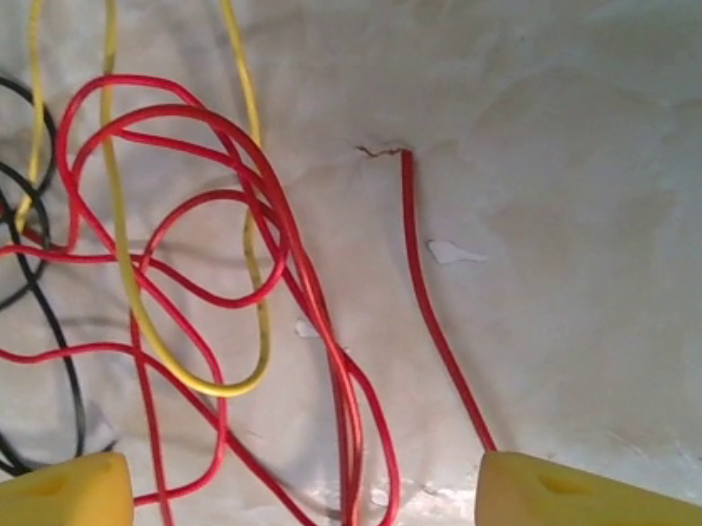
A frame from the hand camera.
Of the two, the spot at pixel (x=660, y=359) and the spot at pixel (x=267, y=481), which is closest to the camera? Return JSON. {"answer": "spot at pixel (x=660, y=359)"}
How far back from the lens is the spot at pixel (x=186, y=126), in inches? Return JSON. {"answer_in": 8.6}
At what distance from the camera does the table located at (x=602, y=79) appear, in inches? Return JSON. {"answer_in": 6.5}
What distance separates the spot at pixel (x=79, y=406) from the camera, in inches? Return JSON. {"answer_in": 9.9}
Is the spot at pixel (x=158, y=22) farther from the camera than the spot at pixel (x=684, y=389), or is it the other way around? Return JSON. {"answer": "spot at pixel (x=158, y=22)"}
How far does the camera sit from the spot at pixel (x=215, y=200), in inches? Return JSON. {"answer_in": 8.5}
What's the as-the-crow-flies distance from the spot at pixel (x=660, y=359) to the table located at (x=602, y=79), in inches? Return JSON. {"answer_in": 2.7}
